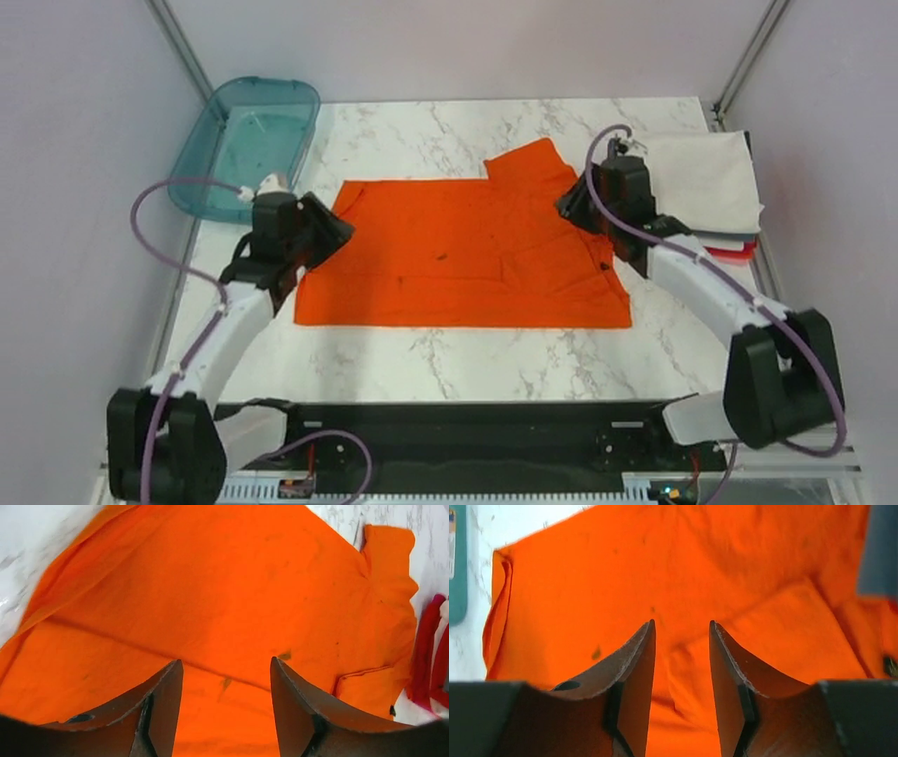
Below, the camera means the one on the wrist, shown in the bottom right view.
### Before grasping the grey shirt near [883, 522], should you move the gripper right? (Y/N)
Y

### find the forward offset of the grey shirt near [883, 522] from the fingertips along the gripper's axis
3.7 centimetres

